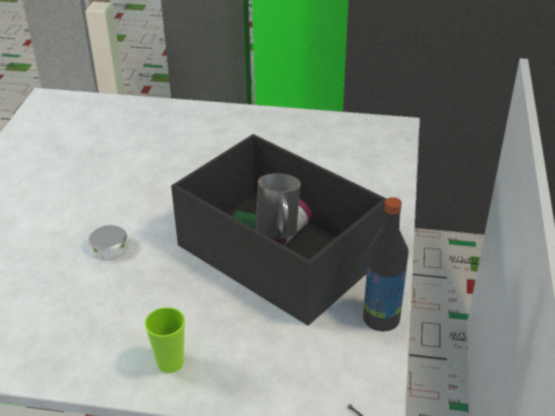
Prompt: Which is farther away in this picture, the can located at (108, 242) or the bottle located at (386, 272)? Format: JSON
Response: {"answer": "can"}

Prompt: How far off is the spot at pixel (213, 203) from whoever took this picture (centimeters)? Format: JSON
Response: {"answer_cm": 186}

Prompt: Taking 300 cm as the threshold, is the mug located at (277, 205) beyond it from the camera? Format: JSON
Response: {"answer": false}

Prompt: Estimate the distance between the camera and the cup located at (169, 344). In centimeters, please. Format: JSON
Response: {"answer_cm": 149}

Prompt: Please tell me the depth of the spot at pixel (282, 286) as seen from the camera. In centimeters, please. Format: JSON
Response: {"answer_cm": 163}

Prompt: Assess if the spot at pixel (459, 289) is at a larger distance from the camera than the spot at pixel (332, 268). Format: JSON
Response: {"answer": true}

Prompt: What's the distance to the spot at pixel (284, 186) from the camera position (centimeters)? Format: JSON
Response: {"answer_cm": 173}

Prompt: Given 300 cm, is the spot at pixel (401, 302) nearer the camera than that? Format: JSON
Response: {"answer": true}

